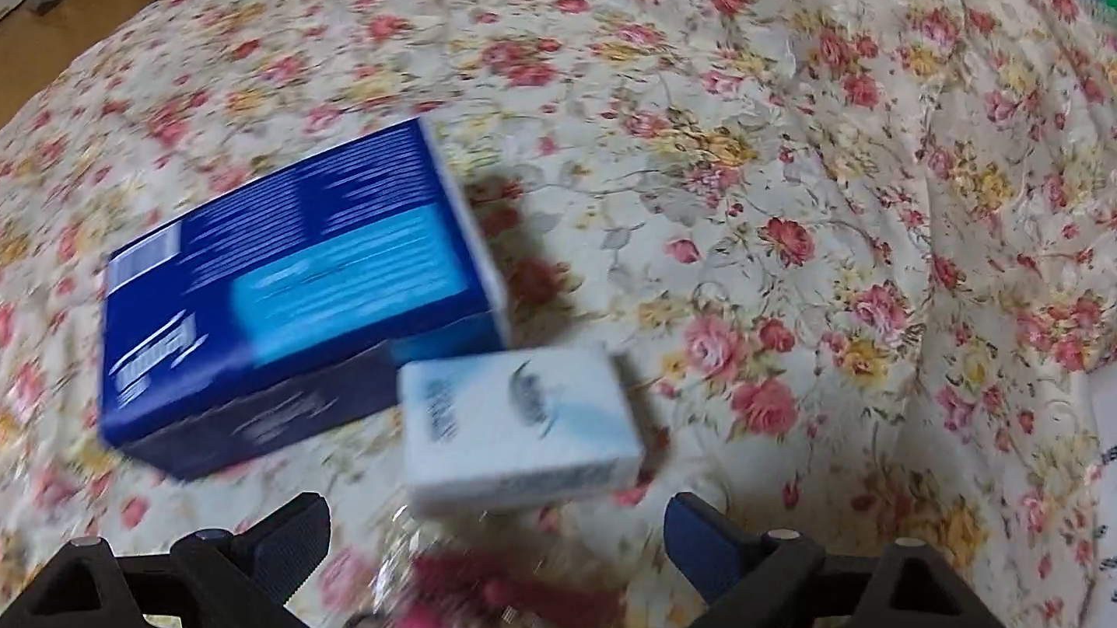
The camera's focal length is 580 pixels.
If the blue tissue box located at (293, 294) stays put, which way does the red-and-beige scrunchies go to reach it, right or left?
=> left
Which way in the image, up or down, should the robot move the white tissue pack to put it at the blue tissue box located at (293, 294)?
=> up
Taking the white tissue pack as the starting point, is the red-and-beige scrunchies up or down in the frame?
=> down
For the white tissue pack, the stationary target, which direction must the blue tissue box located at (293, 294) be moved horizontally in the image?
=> right
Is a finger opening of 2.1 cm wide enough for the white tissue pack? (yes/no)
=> no
